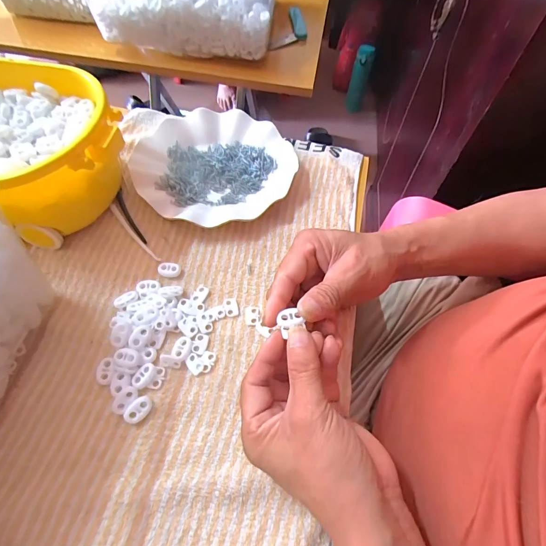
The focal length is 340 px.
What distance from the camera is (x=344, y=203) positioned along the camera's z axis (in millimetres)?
417

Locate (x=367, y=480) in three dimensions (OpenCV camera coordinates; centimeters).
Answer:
(5.5, 12.0, 20.1)

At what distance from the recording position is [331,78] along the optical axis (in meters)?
1.448

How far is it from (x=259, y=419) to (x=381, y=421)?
0.136 m

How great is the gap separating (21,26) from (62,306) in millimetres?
589

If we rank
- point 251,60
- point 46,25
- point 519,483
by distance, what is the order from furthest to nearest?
point 46,25 > point 251,60 > point 519,483

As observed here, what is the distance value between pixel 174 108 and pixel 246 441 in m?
1.095

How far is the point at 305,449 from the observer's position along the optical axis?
20.5 cm

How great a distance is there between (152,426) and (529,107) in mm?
592

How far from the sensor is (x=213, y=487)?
0.850 ft

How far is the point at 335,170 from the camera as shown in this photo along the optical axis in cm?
43.4

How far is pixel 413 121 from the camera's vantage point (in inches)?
45.20

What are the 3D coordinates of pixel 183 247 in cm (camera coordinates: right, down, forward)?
(-9.6, -2.8, 36.8)

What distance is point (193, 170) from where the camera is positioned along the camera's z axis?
1.351 ft

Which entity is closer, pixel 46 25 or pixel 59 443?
pixel 59 443

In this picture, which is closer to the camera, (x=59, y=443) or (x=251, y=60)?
(x=59, y=443)

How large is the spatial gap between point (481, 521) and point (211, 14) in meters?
0.624

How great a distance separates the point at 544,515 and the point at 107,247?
1.284ft

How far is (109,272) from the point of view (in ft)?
1.141

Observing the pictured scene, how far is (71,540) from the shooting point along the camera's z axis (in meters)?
0.242

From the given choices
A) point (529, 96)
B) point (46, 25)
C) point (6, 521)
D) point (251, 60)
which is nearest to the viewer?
point (6, 521)

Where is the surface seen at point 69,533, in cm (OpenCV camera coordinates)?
(-14.1, 18.0, 24.4)

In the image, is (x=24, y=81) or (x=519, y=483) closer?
(x=519, y=483)
